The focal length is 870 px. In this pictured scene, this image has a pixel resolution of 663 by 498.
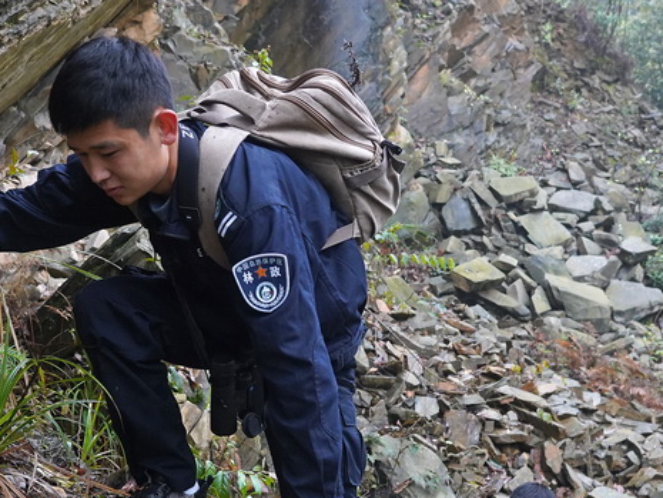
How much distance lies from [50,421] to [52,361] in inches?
21.2

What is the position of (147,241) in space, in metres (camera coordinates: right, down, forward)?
(-1.05, -0.04, 4.89)

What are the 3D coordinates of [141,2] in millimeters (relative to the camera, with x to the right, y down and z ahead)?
(-1345, -1732, 6169)

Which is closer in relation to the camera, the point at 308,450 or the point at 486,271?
the point at 308,450

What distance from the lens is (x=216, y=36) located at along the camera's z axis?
948cm

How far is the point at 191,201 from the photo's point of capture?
277 centimetres

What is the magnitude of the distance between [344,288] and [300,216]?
0.34 metres

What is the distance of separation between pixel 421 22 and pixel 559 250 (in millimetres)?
4602

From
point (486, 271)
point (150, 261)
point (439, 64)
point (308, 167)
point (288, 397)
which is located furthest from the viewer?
point (439, 64)

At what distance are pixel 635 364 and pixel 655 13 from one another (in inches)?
516

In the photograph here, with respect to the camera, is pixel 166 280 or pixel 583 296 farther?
pixel 583 296

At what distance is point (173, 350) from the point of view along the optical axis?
129 inches

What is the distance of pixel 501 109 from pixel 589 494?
9499 mm

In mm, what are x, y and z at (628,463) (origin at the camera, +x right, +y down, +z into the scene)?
(2592, 1901, 7950)

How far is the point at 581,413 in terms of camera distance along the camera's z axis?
8390 mm

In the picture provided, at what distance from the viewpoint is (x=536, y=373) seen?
8938 millimetres

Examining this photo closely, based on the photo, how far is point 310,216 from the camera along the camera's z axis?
117 inches

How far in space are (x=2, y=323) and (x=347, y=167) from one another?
2.06 metres

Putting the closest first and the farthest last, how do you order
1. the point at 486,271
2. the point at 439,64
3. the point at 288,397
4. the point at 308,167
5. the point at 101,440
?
1. the point at 288,397
2. the point at 308,167
3. the point at 101,440
4. the point at 486,271
5. the point at 439,64

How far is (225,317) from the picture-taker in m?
3.20

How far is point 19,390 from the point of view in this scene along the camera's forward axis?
3.88m

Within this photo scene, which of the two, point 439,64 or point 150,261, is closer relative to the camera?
point 150,261

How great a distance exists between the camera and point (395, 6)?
14132 millimetres
